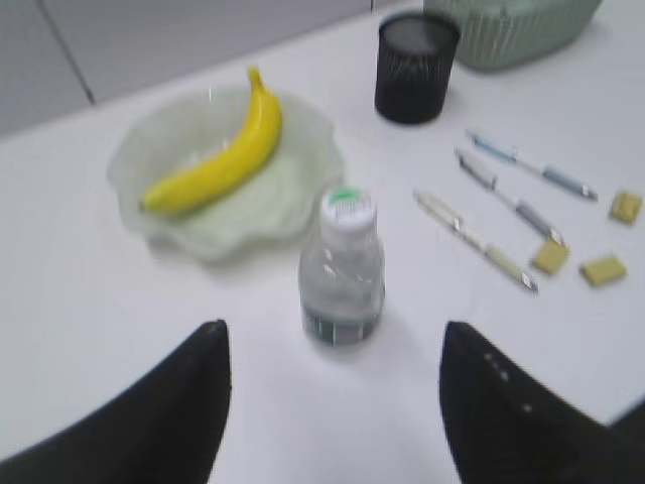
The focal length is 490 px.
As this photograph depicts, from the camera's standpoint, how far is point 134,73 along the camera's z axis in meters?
0.588

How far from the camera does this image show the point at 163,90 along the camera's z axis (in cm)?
61.0

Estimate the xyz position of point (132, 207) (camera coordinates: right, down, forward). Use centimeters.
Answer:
(-16.6, -1.5, 43.4)

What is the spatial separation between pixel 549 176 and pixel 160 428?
49.7cm

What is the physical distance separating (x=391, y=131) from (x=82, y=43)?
1.131 ft

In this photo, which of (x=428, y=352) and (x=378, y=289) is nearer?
(x=378, y=289)

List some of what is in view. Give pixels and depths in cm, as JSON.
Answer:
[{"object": "bottle", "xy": [343, 268], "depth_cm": 29.4}]

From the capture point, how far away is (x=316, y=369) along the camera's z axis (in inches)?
15.15

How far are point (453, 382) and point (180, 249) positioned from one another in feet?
1.260

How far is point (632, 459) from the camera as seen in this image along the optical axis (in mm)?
66

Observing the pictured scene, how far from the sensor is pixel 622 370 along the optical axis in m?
0.380

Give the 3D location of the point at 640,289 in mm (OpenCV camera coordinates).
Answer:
(267, 55, 420)

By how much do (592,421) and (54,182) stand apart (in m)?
0.548

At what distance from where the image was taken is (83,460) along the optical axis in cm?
6.5

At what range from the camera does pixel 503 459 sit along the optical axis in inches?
3.21

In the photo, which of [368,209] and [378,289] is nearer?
[368,209]

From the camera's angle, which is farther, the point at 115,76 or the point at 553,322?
the point at 115,76

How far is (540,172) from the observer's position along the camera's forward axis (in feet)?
1.652
